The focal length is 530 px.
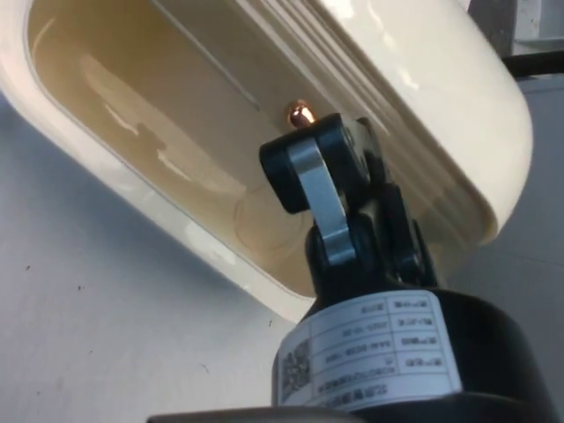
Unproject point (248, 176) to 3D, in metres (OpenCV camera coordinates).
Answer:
(-0.035, -0.043, 0.521)

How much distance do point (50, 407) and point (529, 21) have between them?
1761 millimetres

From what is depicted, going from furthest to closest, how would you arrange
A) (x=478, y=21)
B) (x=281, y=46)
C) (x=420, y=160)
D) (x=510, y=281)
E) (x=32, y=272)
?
1. (x=478, y=21)
2. (x=510, y=281)
3. (x=32, y=272)
4. (x=420, y=160)
5. (x=281, y=46)

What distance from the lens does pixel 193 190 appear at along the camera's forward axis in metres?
0.502

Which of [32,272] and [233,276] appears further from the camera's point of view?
[32,272]

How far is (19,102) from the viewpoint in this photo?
315 mm

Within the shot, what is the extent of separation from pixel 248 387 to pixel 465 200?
1.093 feet

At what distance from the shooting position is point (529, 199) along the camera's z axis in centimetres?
110.0

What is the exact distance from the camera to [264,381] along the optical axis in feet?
1.839

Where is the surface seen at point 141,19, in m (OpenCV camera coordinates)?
(-0.122, -0.172, 0.462)

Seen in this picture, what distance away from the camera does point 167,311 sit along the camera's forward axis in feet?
1.664

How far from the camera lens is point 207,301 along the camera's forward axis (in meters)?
0.522

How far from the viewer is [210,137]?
502 millimetres

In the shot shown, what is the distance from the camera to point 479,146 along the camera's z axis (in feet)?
1.003

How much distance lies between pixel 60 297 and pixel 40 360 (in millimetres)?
57

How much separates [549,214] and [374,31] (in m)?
0.926

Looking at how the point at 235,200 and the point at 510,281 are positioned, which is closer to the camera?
the point at 235,200
